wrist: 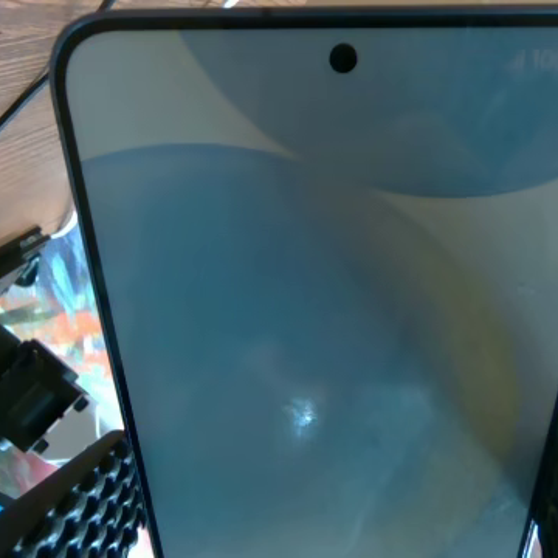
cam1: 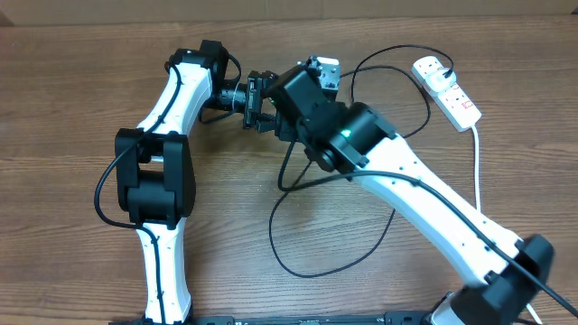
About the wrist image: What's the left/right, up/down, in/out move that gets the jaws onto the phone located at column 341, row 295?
The end effector reaches the phone located at column 341, row 295 with its fingertips after moving 0.4 centimeters to the right, 3.8 centimeters up and 0.5 centimeters back.

